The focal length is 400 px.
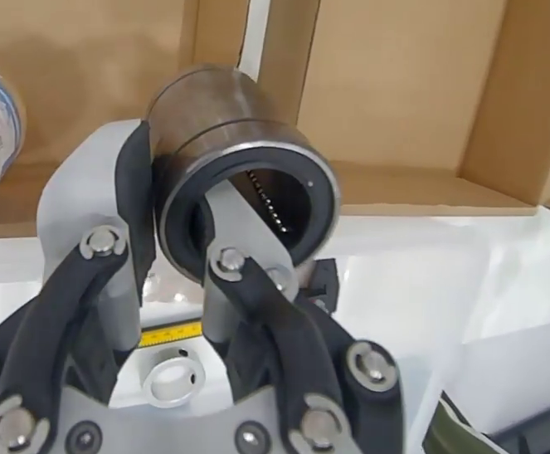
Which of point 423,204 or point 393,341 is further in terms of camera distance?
point 393,341

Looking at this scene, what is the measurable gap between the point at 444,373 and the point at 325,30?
242 mm

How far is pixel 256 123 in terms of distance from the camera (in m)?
0.120

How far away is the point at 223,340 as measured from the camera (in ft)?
0.324

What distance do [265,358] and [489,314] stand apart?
475mm

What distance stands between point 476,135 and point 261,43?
20.8 cm

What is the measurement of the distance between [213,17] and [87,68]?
0.257 ft

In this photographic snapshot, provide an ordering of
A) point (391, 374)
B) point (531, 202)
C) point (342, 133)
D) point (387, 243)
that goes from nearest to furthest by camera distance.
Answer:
point (391, 374), point (387, 243), point (342, 133), point (531, 202)

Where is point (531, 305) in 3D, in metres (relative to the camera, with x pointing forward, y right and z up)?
(0.529, 0.286, -0.086)

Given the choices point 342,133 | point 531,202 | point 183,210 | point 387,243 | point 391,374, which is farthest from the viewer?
point 531,202

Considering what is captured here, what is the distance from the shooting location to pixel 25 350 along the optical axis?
0.224 feet

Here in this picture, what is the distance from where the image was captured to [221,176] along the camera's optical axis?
0.115 meters

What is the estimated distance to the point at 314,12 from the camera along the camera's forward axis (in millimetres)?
188

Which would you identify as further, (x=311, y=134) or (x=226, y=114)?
(x=311, y=134)

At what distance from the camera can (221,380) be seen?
357mm

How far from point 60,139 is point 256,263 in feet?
0.582

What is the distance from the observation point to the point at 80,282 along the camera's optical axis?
0.269ft

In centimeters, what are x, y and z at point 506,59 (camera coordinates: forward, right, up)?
(33.1, 18.0, 13.0)

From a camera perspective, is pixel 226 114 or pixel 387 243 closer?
pixel 226 114

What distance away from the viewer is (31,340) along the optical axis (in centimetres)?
7.0

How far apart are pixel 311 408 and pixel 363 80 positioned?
268 millimetres

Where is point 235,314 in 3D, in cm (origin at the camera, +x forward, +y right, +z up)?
(9.0, -0.9, -1.9)

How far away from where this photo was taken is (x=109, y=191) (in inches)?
3.84
